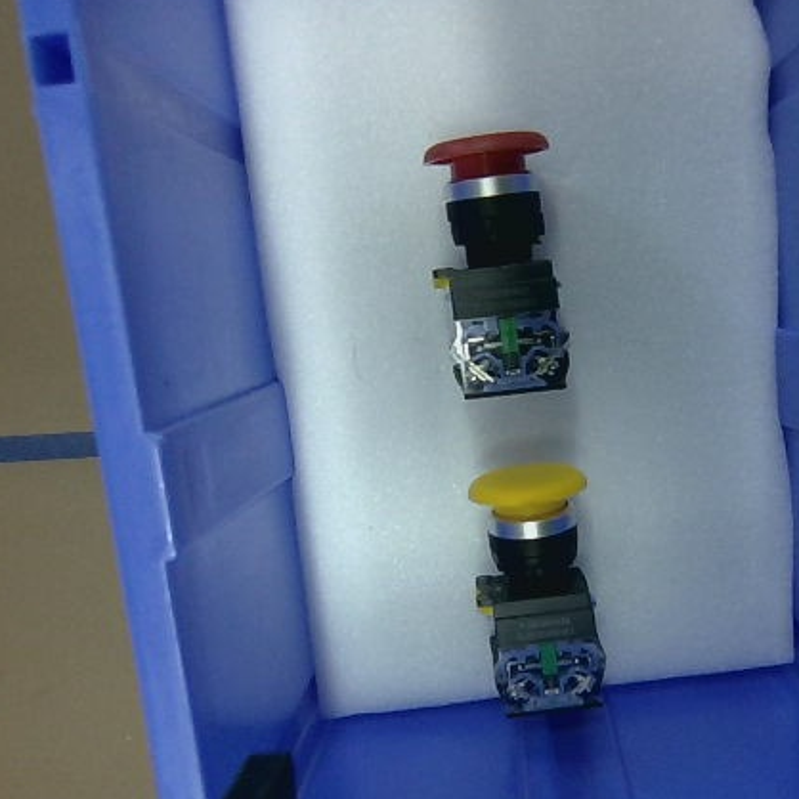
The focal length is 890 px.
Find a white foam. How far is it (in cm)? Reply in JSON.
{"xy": [641, 85], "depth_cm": 28.3}
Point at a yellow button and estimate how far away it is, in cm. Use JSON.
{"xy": [522, 492], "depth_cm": 27.5}
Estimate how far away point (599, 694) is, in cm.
29.0
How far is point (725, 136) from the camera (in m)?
0.29
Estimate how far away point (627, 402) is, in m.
0.30
